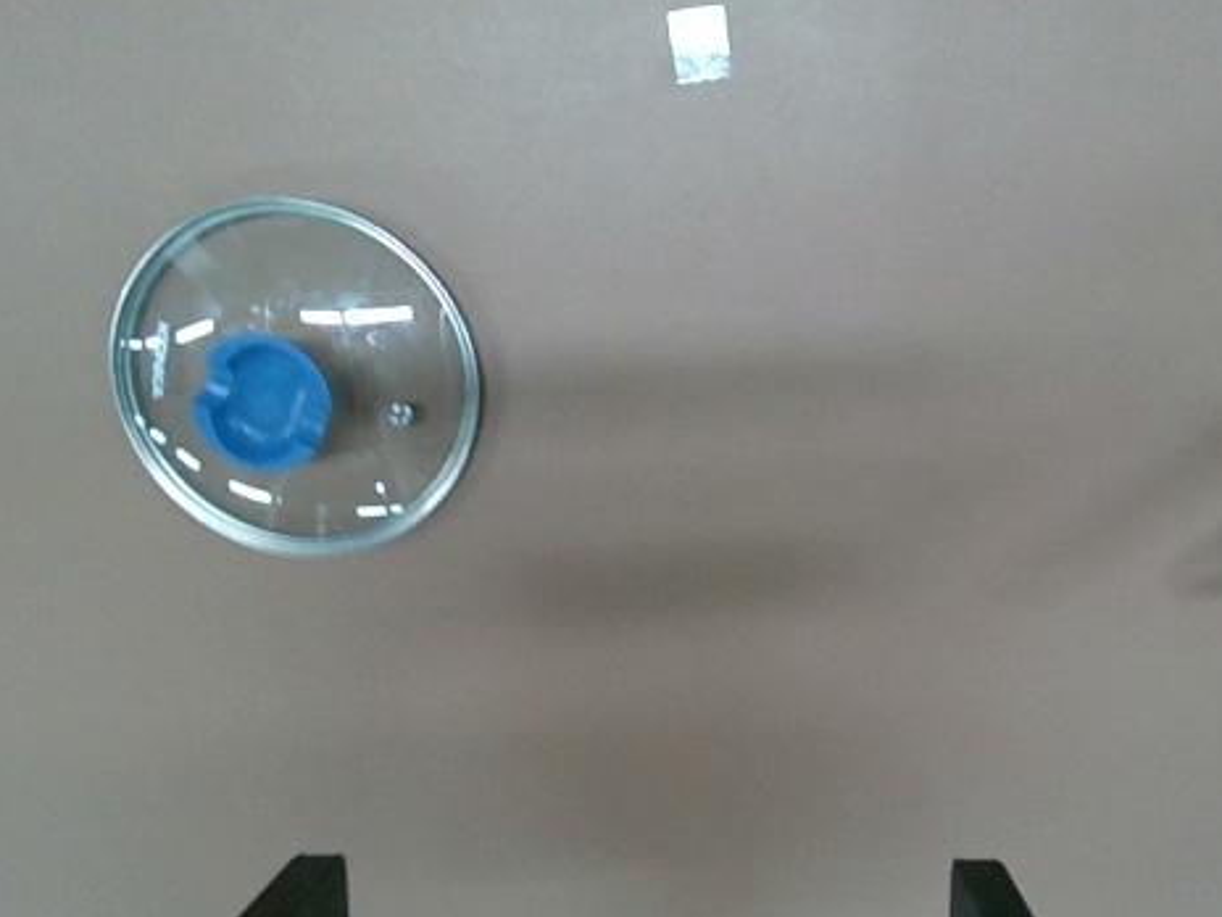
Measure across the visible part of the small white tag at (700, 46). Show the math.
Real size ≈ 3.1 cm
Endpoints: (695, 9), (705, 82)
Size in pixels = √((705 − 695)² + (82 − 9)²) = 74 px
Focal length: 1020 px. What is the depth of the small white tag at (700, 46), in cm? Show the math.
Distance from the camera = focal length × real size / size in pixels = 1020 × 3.1 / 74 = 42.7 cm
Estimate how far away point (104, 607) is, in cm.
51.9
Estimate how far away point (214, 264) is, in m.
0.469
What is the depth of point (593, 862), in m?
0.576
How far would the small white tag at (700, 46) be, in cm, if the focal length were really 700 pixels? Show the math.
Distance from the camera = focal length × real size / size in pixels = 700 × 3.1 / 74 = 29.3 cm
